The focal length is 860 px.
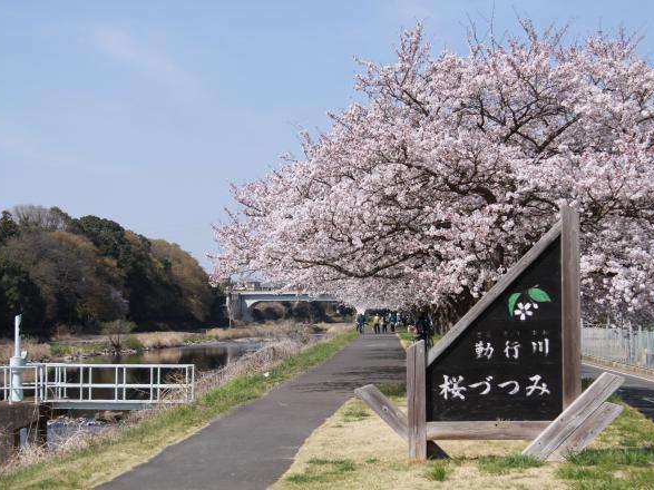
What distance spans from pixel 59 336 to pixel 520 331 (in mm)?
65844

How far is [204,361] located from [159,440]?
124 ft

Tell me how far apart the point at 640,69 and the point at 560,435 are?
10016 mm

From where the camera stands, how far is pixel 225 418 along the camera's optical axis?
14468 mm

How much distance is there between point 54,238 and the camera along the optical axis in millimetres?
79380

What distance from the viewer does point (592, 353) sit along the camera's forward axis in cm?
3633

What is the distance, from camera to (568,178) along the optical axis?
14980mm

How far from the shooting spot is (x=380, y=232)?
17566 mm

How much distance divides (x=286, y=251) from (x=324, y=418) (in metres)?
4.55

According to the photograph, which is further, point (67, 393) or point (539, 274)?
point (67, 393)

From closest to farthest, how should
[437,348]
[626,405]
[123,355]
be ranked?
[437,348], [626,405], [123,355]

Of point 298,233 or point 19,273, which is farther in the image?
point 19,273

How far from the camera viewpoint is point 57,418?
947 inches

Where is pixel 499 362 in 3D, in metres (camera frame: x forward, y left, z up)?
(9.86, -1.99, -1.36)

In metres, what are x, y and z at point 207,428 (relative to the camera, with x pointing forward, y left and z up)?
(13.28, 1.84, -2.84)

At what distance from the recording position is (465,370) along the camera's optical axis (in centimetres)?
984

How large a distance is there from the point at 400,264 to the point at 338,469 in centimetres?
1098

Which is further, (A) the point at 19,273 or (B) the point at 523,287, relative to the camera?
(A) the point at 19,273

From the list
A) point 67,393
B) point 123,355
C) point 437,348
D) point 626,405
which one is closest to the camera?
point 437,348

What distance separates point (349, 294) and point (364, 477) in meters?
31.7

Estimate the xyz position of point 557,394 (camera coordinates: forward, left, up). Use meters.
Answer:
(9.87, -2.67, -1.73)

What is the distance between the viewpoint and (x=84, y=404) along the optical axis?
78.9ft

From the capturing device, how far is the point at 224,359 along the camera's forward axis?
171ft
